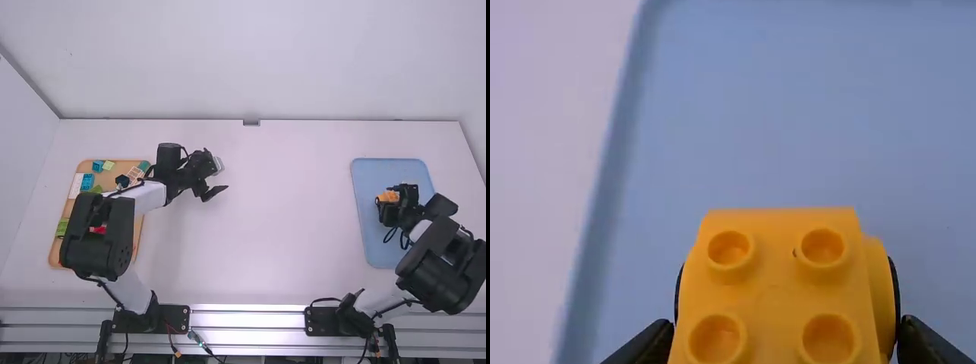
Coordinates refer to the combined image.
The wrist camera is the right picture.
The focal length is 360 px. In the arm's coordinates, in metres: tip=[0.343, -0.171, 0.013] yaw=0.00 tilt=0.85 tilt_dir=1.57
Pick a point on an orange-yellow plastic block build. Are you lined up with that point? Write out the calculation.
Orange-yellow plastic block build: pixel (774, 289)
Spot straight below the gripper: (785, 337)
Error right in the picture ≈ -0.002 m
Error up in the picture ≈ 0.008 m
Picture right, in the arm's axes = (cos(yaw), sin(yaw)) = (cos(0.00), sin(0.00)) = (1.000, 0.000)
Picture up, in the arm's axes = (-sin(yaw), cos(yaw)) = (0.000, 1.000)
Move = error right × picture right + error up × picture up = -0.002 × (1.000, 0.000) + 0.008 × (0.000, 1.000) = (-0.002, 0.008) m
New position = tip + move = (0.343, -0.171) + (-0.002, 0.008) = (0.341, -0.163) m
Length of the move = √((-0.002)² + 0.008²) = 0.008 m
Lined up (within 0.02 m)? 0.008 < 0.02, so yes
